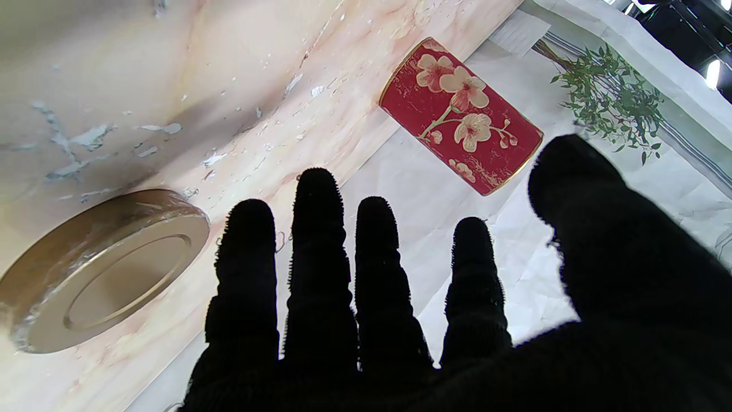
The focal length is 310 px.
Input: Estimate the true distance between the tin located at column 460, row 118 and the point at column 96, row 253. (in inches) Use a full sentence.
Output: The point at column 96, row 253 lies at a distance from the tin located at column 460, row 118 of about 12.2 in.
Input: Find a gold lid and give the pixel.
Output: column 108, row 269
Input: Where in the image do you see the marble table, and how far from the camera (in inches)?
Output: column 230, row 69, 5.4 in
